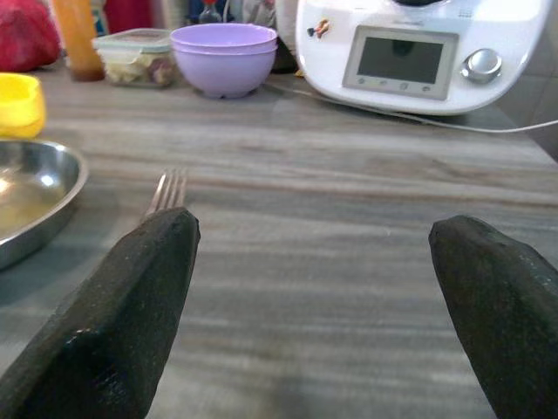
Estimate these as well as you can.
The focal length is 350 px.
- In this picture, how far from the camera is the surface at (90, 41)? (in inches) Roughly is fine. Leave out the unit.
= 20
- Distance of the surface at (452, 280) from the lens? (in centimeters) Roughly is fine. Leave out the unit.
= 9
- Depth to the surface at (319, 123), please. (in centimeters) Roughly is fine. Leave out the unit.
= 41
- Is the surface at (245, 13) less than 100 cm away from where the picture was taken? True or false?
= True
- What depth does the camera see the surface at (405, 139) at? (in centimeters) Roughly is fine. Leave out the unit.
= 38
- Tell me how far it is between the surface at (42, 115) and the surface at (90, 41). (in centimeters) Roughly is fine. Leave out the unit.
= 29
